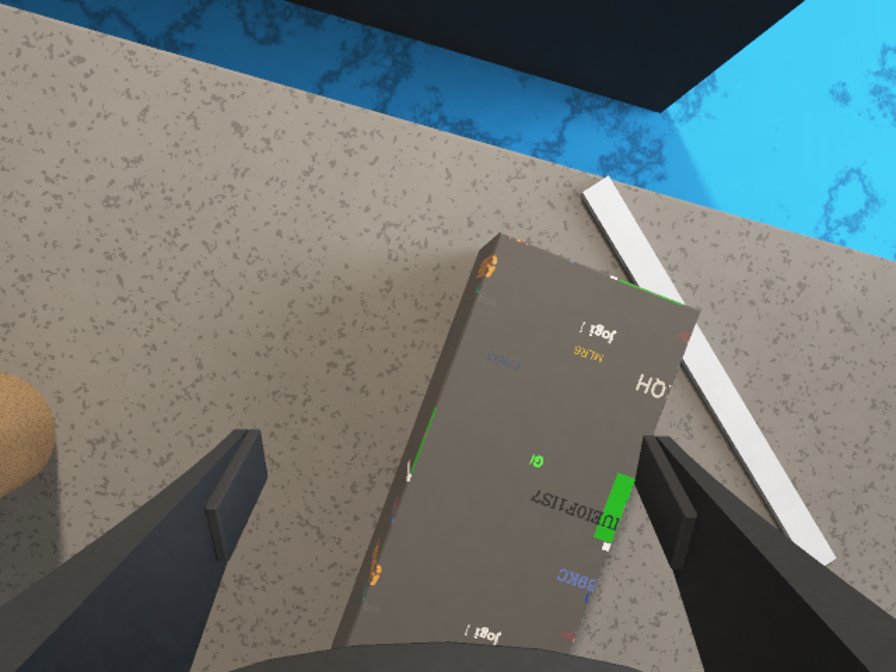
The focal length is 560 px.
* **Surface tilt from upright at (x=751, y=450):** 90 deg
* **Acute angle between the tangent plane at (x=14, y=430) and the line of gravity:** 5 deg
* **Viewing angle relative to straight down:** 5 deg
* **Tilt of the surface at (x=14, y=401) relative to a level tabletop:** 85 deg
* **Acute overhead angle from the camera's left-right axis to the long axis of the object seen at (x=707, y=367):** 58 deg
